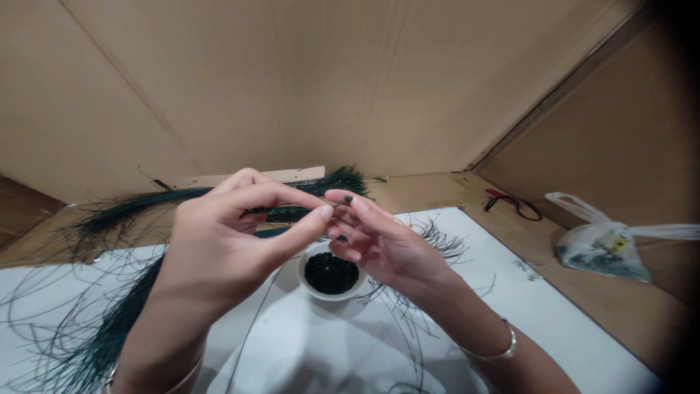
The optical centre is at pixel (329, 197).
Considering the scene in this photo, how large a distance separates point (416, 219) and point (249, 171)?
429mm

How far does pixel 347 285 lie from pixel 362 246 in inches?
6.89

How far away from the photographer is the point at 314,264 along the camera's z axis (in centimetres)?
31.4

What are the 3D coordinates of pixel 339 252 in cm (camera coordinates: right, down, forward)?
(0.9, 6.3, 14.9)

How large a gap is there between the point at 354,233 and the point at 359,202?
64 millimetres

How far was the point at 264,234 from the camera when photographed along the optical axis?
38.8 cm

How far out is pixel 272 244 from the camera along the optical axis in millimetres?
93

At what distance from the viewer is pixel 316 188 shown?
1.494 feet

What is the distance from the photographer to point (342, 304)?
288 millimetres

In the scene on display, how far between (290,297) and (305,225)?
0.281 metres

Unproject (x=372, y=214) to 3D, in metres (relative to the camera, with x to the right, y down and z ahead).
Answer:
(0.034, 0.018, 0.134)

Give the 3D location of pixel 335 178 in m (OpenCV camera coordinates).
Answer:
(0.019, -0.065, 0.454)

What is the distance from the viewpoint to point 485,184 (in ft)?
1.819

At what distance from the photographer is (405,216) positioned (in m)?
0.443

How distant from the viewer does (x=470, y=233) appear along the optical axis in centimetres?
40.7

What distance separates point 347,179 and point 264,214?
14.32 inches

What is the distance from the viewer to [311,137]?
14.78 inches

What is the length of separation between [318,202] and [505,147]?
0.678 metres
